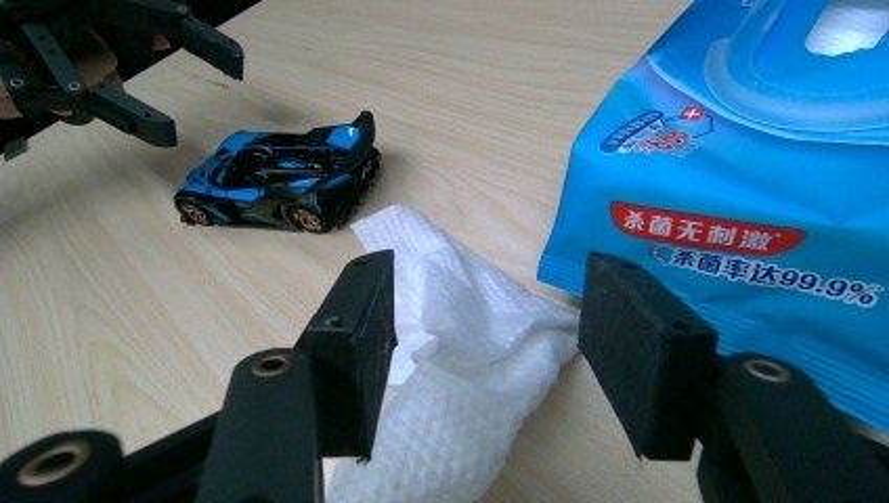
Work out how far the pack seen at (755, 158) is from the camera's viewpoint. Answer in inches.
Roughly 5.1 inches.
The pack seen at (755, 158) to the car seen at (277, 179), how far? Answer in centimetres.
Roughly 21.9 centimetres.
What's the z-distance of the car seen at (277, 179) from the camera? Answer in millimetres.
I'd say 252 millimetres.
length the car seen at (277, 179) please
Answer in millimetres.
Around 127 millimetres, longest side.
